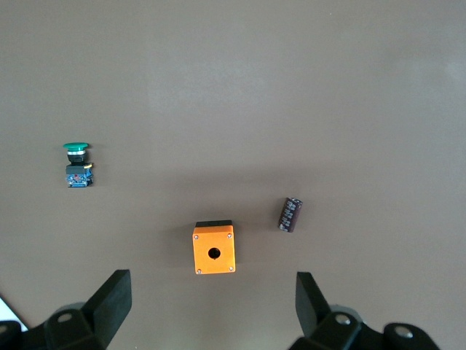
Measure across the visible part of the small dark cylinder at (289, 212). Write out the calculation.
Actual size ≈ 6.4 cm
Edge pixels: (284, 230), (295, 198)
Size in pixels = √((295 - 284)² + (230 - 198)²) = 34 px
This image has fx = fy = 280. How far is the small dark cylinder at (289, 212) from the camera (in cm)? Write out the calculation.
Distance from the camera = focal length · actual size / size in pixels = 280 · 6.4 / 34 = 52.7 cm
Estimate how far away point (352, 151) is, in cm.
53.9
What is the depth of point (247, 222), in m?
0.558
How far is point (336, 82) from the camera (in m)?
0.514
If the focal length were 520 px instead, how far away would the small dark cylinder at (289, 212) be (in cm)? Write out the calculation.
Distance from the camera = focal length · actual size / size in pixels = 520 · 6.4 / 34 = 97.9 cm
